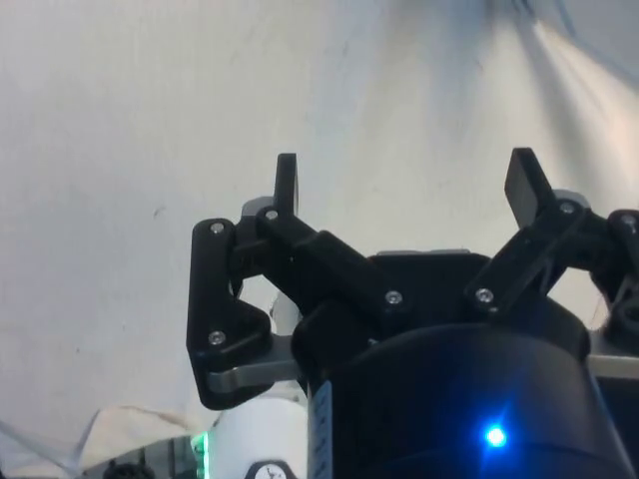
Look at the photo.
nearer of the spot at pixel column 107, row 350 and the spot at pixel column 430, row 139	The spot at pixel column 430, row 139.
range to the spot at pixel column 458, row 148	620 mm.
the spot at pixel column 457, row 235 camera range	691 mm.
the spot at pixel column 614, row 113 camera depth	616 mm.
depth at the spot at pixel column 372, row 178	629 mm.
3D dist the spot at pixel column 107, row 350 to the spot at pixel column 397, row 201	387 mm.
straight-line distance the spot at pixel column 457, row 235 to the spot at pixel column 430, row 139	132 mm.
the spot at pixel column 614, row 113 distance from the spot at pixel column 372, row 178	250 mm.
